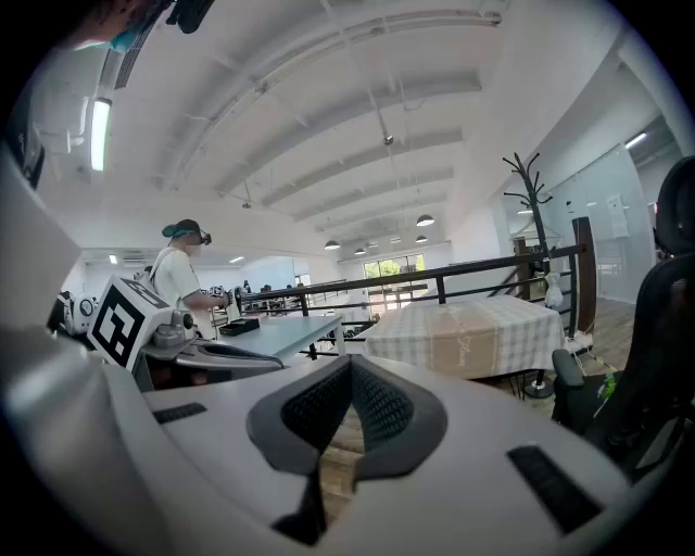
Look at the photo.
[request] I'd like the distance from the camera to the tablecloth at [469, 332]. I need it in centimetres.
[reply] ~63.3 centimetres
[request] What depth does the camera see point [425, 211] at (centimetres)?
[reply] ~491.6 centimetres
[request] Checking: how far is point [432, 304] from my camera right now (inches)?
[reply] ~48.3 inches
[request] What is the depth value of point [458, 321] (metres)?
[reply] ~0.761 metres
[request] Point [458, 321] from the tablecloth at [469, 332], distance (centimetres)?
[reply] ~13.2 centimetres
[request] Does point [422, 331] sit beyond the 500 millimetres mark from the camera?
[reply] Yes
